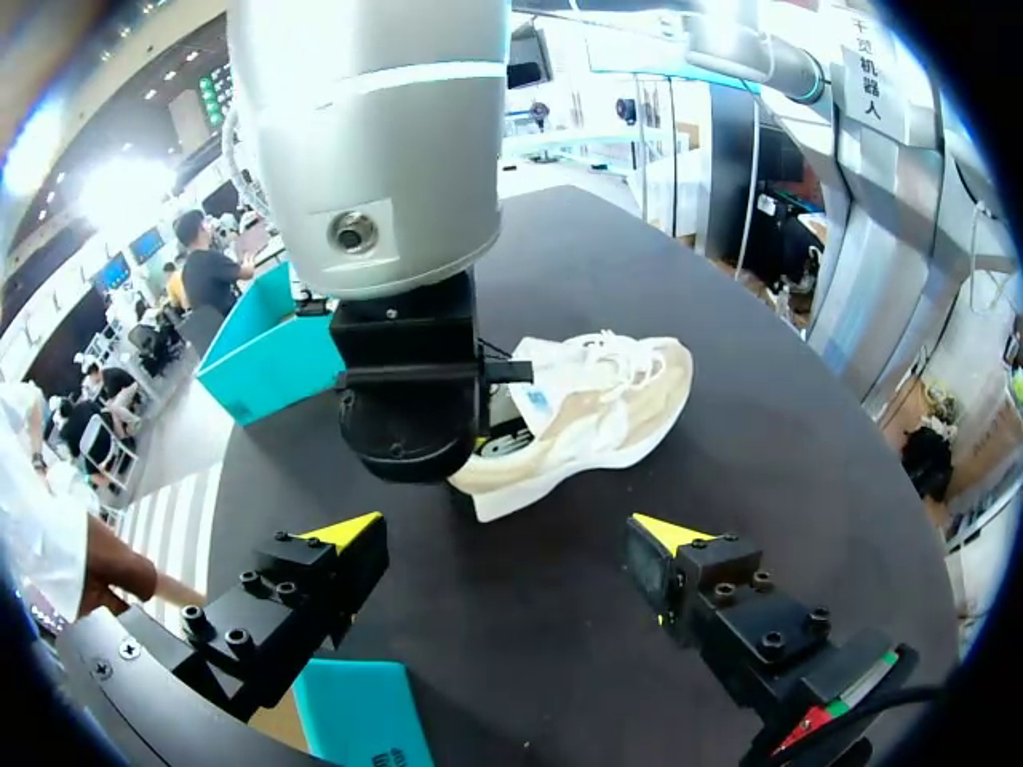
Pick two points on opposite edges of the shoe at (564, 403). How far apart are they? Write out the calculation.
True size ≈ 12.8 cm
Endpoints: (539, 340), (590, 469)
Size in the image = √((590 − 539)² + (469 − 340)²) = 139 px
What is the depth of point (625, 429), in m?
0.29
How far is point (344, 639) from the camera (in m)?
0.24
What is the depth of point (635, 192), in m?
1.93
